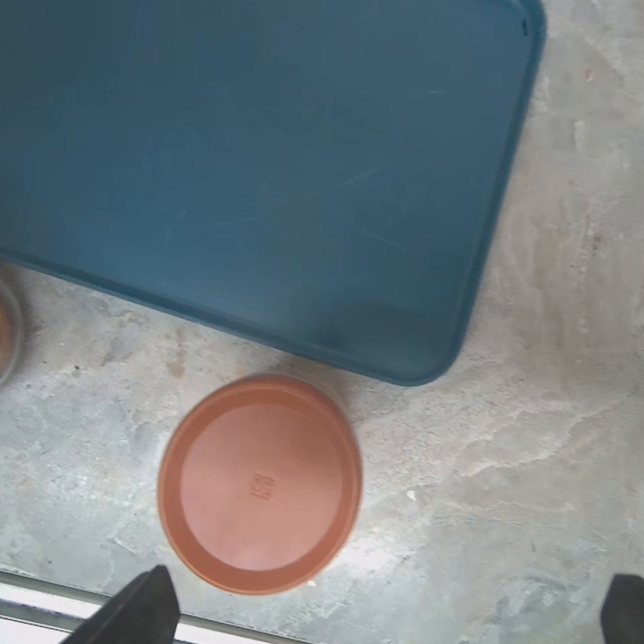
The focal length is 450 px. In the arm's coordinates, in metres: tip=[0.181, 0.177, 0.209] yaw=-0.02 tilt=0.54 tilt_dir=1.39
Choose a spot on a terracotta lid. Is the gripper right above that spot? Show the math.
Terracotta lid: pixel (260, 482)
Where the gripper would land: (367, 476)
Error right in the image ~ -0.045 m
Error up in the image ~ 0.000 m
Image right, in the arm's axes = (cos(yaw), sin(yaw)) = (cos(-0.02), sin(-0.02)) = (1.000, -0.020)
Image up, in the arm's axes = (-sin(yaw), cos(yaw)) = (0.020, 1.000)
Move = error right * image right + error up * image up = -0.045 * (1.000, -0.020) + 0.000 * (0.020, 1.000) = (-0.045, 0.001) m
Goal = tip + move = (0.181, 0.177) + (-0.045, 0.001) = (0.136, 0.178) m
Length of the move = sqrt((-0.045)**2 + 0.001**2) = 0.045 m
Lined up (within 0.02 m)? 0.045 >= 0.02, so no
